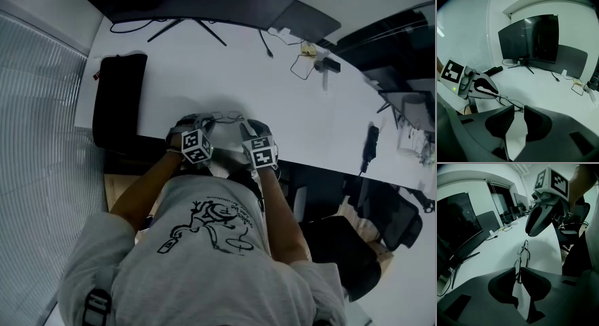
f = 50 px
Input: How far does the surface at [539, 222] lie from the point of view of this shot? Answer in inches.
Output: 4.5in
Input: Which of the surface at [505, 263] and the surface at [504, 254] is at the greater distance from the camera?
Output: the surface at [504, 254]
Input: distance from camera to the surface at [537, 245]? Answer in inches.
Output: 8.3in
Input: Give me the range from the camera to the surface at [526, 214]. Answer in inches.
Output: 47.1in
Input: For the surface at [551, 274] and the surface at [477, 244], whose distance to the camera is larger?
Output: the surface at [477, 244]
Input: In the actual world, the surface at [504, 254] is how far from the surface at [539, 222]? Answer in inches.
Output: 7.7in
